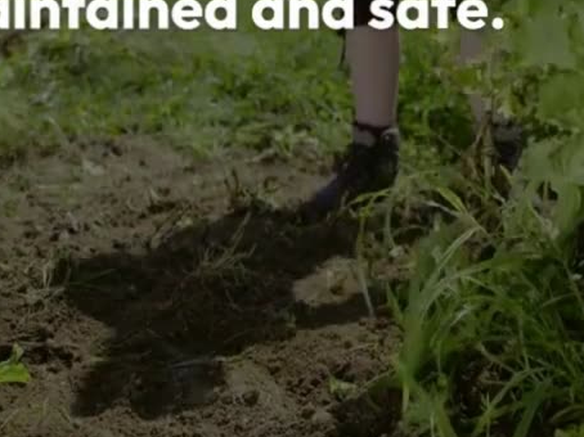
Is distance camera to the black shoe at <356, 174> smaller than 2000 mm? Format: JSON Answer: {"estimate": false}
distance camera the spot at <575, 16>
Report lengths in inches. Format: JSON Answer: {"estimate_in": 61.4}
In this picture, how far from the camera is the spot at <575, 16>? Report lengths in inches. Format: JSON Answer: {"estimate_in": 61.4}
